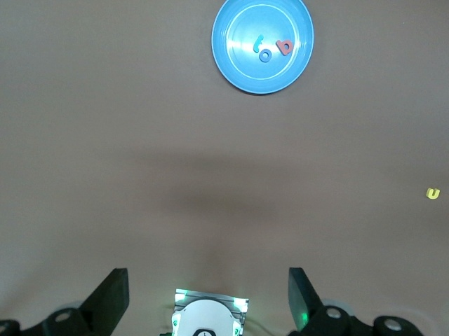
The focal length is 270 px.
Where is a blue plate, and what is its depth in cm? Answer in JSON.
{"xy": [262, 38], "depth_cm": 53.5}
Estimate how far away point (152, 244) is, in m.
0.675
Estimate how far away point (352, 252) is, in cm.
67.3
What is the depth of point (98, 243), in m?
0.678
